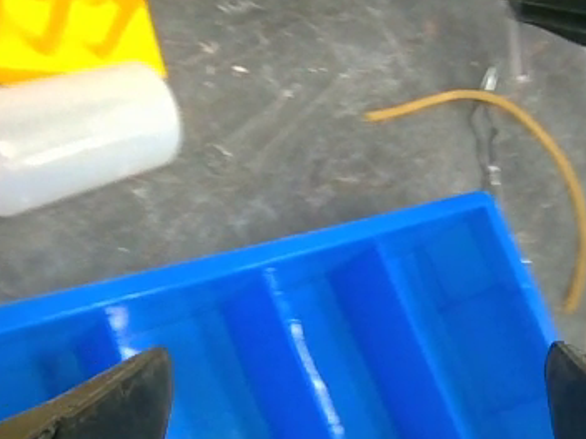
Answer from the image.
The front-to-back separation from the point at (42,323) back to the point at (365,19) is 31.6 centimetres.
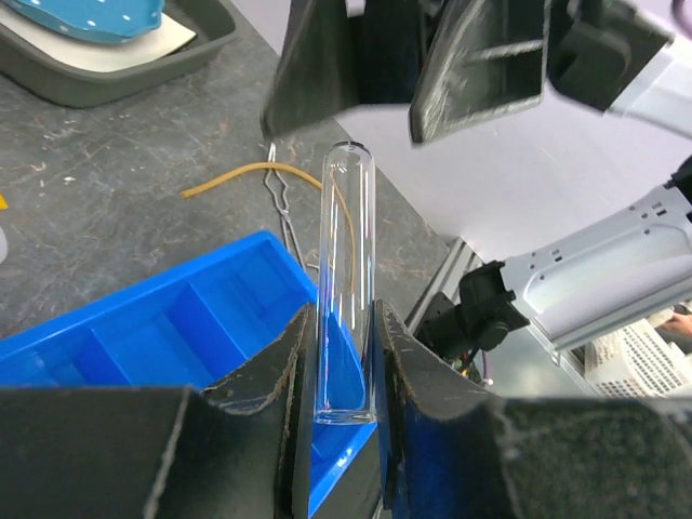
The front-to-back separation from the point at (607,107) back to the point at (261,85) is 39.8 centimetres.
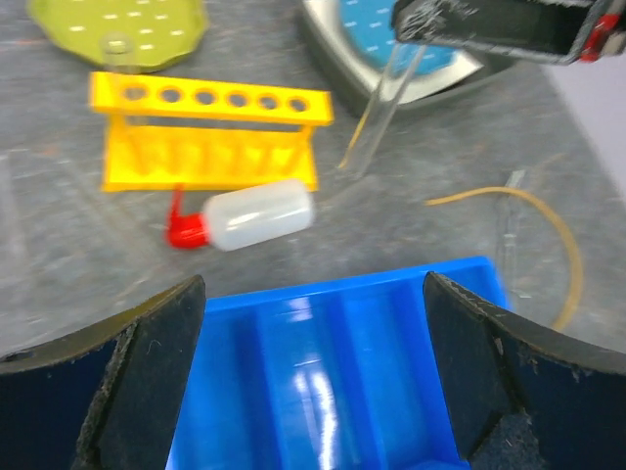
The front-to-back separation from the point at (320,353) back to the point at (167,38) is 8.5 centimetres.
